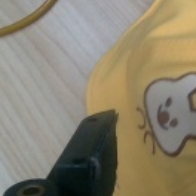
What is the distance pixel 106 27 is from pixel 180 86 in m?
0.12

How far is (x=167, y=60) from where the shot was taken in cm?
17.8

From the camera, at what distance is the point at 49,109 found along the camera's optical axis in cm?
24.1

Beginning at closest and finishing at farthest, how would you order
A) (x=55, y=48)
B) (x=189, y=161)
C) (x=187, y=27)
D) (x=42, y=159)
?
(x=189, y=161)
(x=187, y=27)
(x=42, y=159)
(x=55, y=48)

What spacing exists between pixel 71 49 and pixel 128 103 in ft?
0.25

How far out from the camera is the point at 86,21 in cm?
26.9

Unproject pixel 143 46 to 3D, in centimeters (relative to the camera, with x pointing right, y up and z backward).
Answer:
(2.8, 3.1, -19.4)

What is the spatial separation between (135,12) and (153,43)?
0.10m

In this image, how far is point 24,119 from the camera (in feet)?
0.78

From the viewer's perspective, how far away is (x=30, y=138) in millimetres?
232

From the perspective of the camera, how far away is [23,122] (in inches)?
9.29

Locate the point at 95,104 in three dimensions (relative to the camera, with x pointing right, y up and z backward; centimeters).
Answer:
(-0.1, -0.5, -23.6)

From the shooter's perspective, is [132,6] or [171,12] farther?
[132,6]

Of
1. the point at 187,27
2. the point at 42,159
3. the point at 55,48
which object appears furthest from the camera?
the point at 55,48

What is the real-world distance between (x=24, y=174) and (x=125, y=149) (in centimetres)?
7.0

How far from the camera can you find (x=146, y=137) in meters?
0.18

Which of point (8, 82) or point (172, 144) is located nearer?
point (172, 144)

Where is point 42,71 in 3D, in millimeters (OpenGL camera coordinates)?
(-40, 19, -251)

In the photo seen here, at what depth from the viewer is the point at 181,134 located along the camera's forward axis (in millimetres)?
158

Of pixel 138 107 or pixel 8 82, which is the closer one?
pixel 138 107

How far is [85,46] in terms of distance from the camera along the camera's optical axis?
26.1cm

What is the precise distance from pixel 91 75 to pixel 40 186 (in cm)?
18.0

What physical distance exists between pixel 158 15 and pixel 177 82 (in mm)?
57
